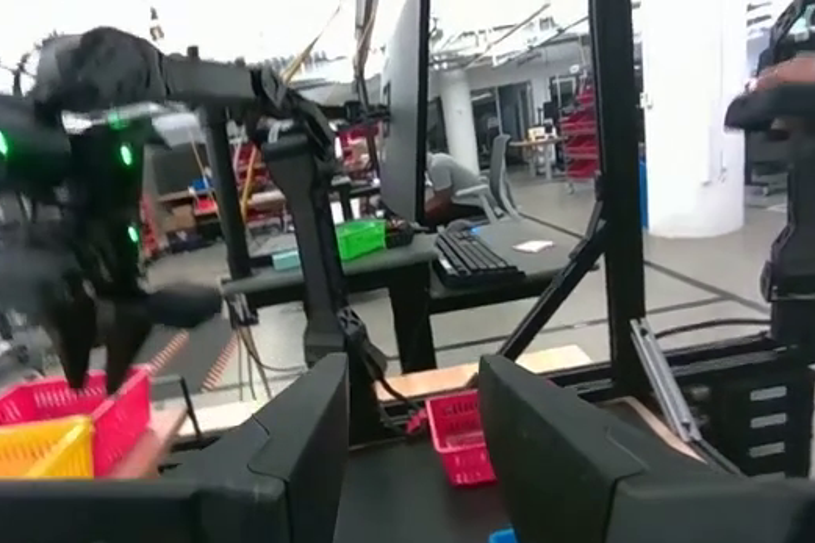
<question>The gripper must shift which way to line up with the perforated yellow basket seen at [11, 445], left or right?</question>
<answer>My answer: left.</answer>
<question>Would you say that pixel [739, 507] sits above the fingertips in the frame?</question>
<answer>No.</answer>
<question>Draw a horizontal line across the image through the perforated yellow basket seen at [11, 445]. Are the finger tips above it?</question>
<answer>Yes.</answer>
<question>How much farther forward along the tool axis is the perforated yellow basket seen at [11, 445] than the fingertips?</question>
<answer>9.3in in the pointing direction.</answer>
